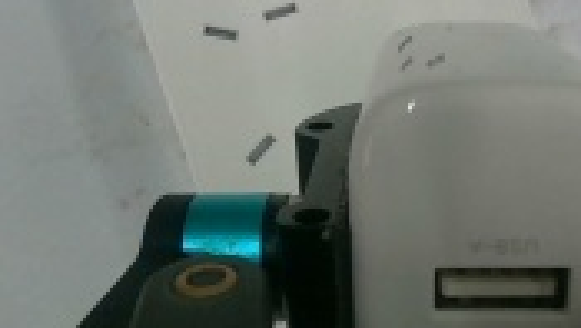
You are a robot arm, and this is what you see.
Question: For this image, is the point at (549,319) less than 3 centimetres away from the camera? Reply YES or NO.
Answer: NO

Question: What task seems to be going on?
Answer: perhaps picking up small grey strips

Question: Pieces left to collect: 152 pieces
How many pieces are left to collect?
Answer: 152 pieces

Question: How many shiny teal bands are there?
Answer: There is one shiny teal band.

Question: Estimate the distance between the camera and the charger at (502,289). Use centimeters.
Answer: 8.0 centimetres

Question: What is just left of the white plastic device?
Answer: a black bracket with holes

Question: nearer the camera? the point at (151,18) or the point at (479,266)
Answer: the point at (479,266)

